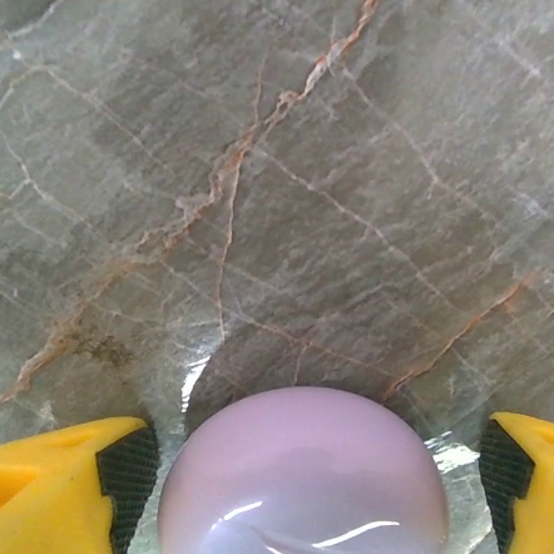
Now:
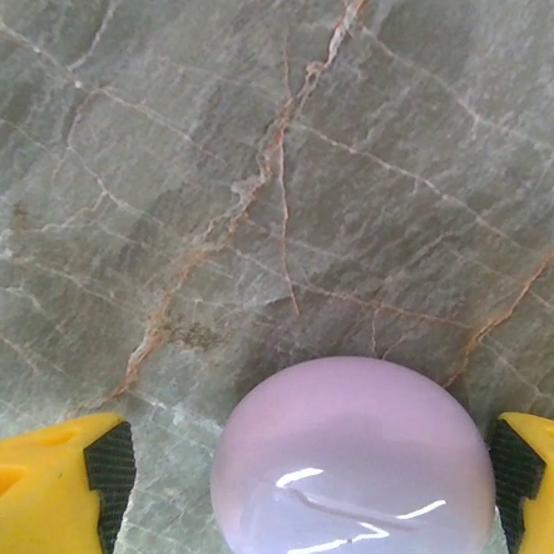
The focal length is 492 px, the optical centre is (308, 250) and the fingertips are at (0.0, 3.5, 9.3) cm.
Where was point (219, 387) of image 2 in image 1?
[123, 406]
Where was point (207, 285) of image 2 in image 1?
[129, 298]
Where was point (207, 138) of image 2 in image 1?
[159, 145]
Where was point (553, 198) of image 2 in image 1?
[488, 266]
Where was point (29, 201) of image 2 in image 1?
out of view
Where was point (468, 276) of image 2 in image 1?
[398, 326]
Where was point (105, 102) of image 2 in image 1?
[47, 82]
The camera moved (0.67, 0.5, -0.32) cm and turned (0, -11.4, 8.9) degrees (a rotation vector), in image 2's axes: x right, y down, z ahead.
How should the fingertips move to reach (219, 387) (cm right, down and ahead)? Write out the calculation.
Same point in image 1: (123, 406)
Lens distortion: small
With the camera's turn undone = (123, 406) rotated by (0, 11.4, -8.9) degrees = (252, 417)
Parallax in x = 252 − 219 = 33 px
Pixels from centre = 252 − 308 = -56 px
Depth = (focal length × move right − pixels from centre × move ahead) / parallax = (492 × 0.67 − (-56) × (-0.32)) / 33 = (329.64 − 17.92) / 33 = 311.72 / 33 = 9.4 cm
Right of the camera = (x − centre x) × depth / focal length = (219 − 308) × 9.4 / 492 = -1.7 cm
Down from the camera = (y − centre y) × depth / focal length = (387 − 250) × 9.4 / 492 = 2.6 cm
From the fingertips = (right, down, depth) − fingertips = (-1.7, 2.6, 9.4) − (0.0, 3.5, 9.3) = (-1.7, -0.9, 0.1) cm
Between the fingers? yes
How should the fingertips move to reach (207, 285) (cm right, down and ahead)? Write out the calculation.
Same point in image 1: (129, 298)
Lens distortion: small
With the camera's turn undone = (129, 298) rotated by (0, 11.4, -8.9) degrees = (242, 314)
Parallax in x = 242 − 207 = 35 px
Pixels from centre = 242 − 308 = -66 px
Depth = (focal length × move right − pixels from centre × move ahead) / parallax = (492 × 0.67 − (-66) × (-0.32)) / 35 = (329.64 − 21.12) / 35 = 308.52 / 35 = 8.8 cm
Right of the camera = (x − centre x) × depth / focal length = (207 − 308) × 8.8 / 492 = -1.8 cm
Down from the camera = (y − centre y) × depth / focal length = (285 − 250) × 8.8 / 492 = 0.6 cm
From the fingertips = (right, down, depth) − fingertips = (-1.8, 0.6, 8.8) − (0.0, 3.5, 9.3) = (-1.8, -2.9, -0.5) cm
Between the fingers? no
